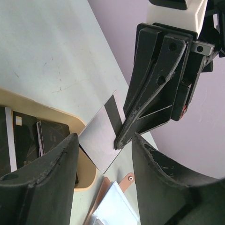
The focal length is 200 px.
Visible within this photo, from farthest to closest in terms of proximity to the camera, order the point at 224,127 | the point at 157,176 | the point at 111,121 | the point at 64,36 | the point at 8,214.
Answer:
1. the point at 224,127
2. the point at 64,36
3. the point at 111,121
4. the point at 157,176
5. the point at 8,214

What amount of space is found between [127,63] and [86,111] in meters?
0.40

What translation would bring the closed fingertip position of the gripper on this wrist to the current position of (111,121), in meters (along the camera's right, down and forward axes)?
(0.005, -0.010, 0.038)

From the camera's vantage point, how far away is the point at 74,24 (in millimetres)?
499

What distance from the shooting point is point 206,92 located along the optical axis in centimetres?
67.9

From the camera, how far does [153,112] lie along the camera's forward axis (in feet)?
0.74

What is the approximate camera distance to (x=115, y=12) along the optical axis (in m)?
0.70

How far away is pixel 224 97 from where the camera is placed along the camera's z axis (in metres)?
0.66

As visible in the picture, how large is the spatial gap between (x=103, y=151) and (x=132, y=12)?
2.033 ft

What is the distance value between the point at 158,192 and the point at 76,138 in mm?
74

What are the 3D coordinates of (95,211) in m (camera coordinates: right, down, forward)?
(-0.027, 0.150, 0.305)

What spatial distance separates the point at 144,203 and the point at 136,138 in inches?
1.71

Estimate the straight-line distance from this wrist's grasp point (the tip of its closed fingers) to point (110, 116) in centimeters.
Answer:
3.7

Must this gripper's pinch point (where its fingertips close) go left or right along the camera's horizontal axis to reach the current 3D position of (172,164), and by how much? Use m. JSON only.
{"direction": "right", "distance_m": 0.032}

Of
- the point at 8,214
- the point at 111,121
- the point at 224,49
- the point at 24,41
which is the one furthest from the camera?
the point at 24,41

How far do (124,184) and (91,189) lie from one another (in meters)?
0.10

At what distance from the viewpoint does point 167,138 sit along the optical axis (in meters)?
0.77

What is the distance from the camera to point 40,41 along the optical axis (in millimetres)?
355

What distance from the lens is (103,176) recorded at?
0.37 m

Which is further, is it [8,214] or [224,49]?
[224,49]

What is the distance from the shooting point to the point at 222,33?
0.25 meters

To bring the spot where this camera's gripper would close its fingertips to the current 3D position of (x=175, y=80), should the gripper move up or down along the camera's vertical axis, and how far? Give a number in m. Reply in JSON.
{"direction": "up", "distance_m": 0.052}

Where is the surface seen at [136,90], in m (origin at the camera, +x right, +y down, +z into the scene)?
(0.024, -0.022, 0.206)

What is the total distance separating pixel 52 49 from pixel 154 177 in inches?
14.10

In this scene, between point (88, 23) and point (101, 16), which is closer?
point (88, 23)

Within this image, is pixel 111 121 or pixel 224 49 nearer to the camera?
pixel 111 121

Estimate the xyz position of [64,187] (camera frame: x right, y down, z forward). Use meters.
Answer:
(-0.022, 0.034, 0.092)
